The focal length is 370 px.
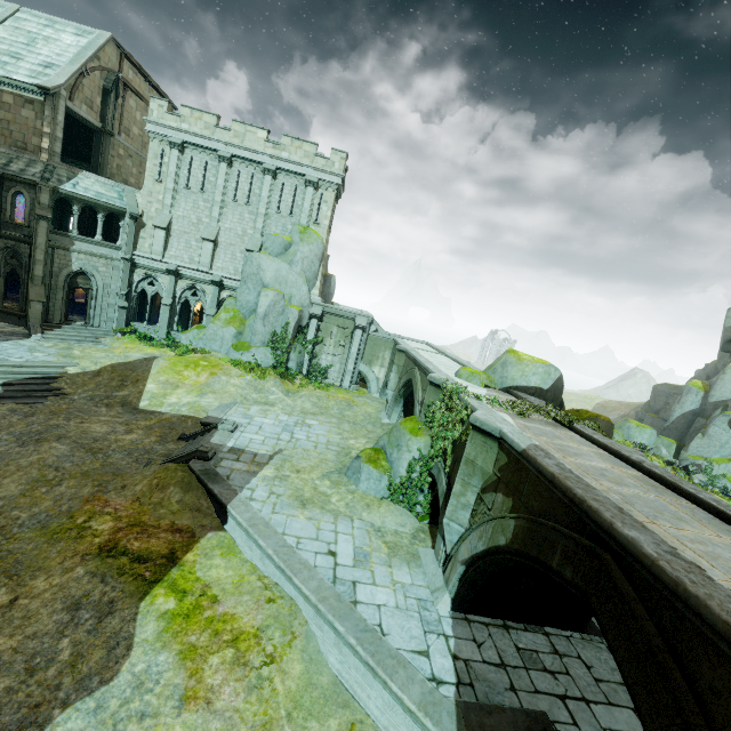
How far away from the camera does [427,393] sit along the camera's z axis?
1490 cm

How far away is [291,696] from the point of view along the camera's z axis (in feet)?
25.0

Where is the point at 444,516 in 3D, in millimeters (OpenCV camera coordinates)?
(2236, 4264, 10297)

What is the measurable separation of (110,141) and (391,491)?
32306mm

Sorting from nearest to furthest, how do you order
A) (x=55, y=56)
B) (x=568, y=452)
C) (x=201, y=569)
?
(x=568, y=452) → (x=201, y=569) → (x=55, y=56)

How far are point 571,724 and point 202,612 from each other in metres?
8.39

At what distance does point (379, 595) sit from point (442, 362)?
14.6 metres

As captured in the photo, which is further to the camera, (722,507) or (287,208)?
(287,208)

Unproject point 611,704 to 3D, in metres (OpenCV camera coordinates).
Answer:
(5.46, 7.51, 8.10)

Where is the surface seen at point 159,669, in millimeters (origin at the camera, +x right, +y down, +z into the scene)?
(-4310, 6363, 7641)

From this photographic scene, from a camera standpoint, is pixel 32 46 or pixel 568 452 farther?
pixel 32 46

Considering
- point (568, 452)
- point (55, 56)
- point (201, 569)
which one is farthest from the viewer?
point (55, 56)

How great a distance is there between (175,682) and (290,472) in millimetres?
7480

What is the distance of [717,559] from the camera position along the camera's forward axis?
17.9 feet

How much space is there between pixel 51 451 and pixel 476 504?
599 inches

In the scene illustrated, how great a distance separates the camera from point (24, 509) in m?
11.1

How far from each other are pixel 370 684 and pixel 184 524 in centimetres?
705

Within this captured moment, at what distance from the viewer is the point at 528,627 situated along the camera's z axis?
966cm

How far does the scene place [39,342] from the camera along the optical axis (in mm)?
22453

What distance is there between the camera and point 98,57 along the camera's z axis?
2516cm

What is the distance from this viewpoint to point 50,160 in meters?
23.2

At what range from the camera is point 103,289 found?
26.1 m

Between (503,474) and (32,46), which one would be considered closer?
(503,474)
